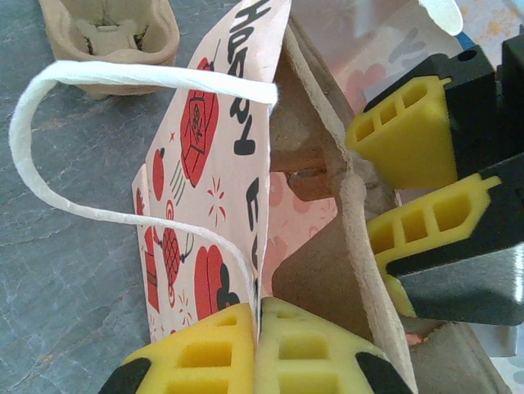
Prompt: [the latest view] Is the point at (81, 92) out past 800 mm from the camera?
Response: nope

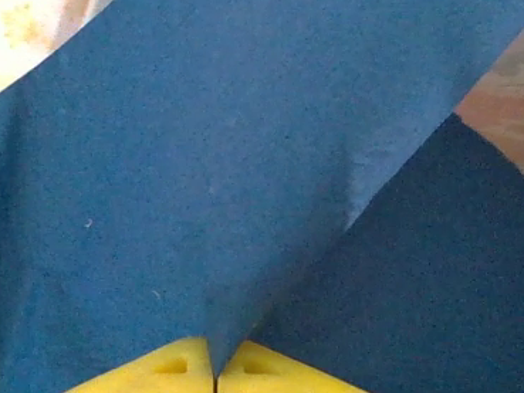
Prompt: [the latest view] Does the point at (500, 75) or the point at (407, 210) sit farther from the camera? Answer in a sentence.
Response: Of the point at (500, 75) and the point at (407, 210), the more remote from the camera is the point at (500, 75).

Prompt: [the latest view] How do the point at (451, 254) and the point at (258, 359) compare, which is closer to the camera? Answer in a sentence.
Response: Of the point at (451, 254) and the point at (258, 359), the one in front from the camera's view is the point at (258, 359).

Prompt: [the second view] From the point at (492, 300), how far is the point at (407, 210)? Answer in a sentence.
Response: The point at (492, 300) and the point at (407, 210) sit about 35 mm from each other.

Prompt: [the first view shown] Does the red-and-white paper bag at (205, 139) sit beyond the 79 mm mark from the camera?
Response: yep

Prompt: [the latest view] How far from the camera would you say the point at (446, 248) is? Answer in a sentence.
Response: Relative to the camera, the point at (446, 248) sits at a depth of 151 mm.

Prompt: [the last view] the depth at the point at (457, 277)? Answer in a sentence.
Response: The picture puts the point at (457, 277) at a depth of 152 mm.

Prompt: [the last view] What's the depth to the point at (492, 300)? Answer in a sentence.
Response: From the lens, the point at (492, 300) is about 155 mm away.

